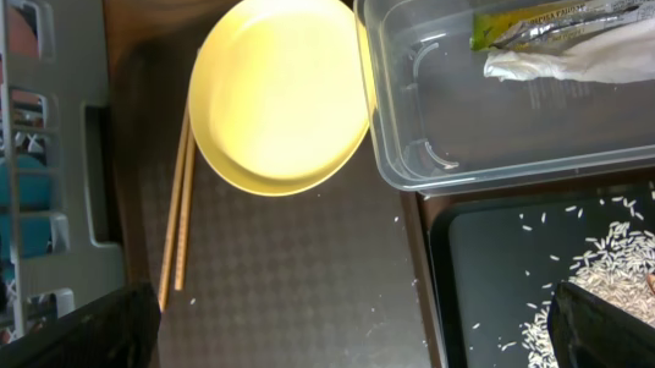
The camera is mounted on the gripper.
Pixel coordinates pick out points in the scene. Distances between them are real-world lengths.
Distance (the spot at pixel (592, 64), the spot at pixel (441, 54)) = 10.5 cm.
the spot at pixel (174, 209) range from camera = 40.7 cm.
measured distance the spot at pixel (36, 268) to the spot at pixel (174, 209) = 12.0 cm.
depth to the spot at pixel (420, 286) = 31.3 cm.
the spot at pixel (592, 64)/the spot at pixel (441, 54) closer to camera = The spot at pixel (592, 64).
